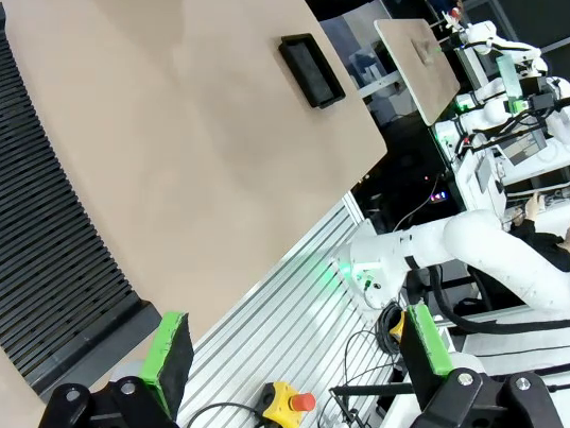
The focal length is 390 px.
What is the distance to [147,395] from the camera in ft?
0.31

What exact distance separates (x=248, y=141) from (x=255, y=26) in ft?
1.02

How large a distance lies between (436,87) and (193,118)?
77.22 inches

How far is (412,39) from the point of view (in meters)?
2.06

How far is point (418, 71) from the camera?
196.8 centimetres

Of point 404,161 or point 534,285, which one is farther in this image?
point 404,161

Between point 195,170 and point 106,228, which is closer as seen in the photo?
point 106,228

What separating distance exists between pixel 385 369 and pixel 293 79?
846 millimetres

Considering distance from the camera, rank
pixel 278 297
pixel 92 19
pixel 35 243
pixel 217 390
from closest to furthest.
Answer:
pixel 35 243, pixel 92 19, pixel 217 390, pixel 278 297

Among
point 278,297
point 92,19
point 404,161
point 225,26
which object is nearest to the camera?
point 92,19

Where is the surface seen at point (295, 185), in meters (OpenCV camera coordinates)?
(0.020, -0.056, 0.747)

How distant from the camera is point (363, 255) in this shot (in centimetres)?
101.9

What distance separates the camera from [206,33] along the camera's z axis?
0.68m

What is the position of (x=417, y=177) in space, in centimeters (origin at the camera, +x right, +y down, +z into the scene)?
(73.5, -20.0, 204.5)

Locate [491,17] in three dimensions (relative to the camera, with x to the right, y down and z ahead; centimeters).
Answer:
(242.3, -231.9, 366.1)

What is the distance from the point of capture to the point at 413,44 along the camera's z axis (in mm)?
2061

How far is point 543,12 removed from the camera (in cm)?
326.6

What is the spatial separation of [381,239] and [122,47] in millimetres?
775

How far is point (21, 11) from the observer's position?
0.41 meters

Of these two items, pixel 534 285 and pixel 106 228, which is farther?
pixel 534 285

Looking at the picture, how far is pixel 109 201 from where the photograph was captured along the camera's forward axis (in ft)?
1.55

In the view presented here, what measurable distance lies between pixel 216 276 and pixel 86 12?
0.47m

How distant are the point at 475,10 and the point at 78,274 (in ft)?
15.85
